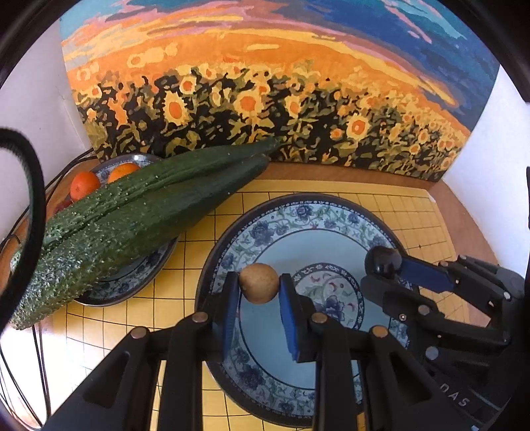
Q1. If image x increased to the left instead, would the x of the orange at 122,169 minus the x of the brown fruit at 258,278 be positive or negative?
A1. positive

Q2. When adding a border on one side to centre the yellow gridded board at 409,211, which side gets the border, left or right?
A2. right

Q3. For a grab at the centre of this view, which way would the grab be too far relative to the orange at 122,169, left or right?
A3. right

